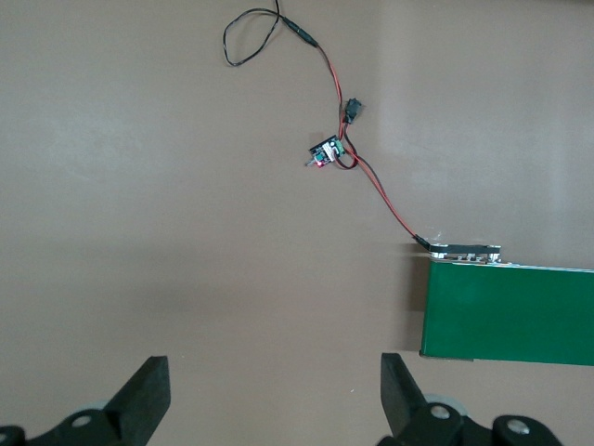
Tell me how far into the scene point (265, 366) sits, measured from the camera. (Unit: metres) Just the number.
0.633
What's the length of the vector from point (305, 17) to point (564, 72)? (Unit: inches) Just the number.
17.0
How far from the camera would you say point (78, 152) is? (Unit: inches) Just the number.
23.6
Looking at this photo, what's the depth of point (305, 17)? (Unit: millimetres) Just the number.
576
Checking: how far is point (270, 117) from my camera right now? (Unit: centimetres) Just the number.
59.2
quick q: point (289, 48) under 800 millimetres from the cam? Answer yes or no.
yes
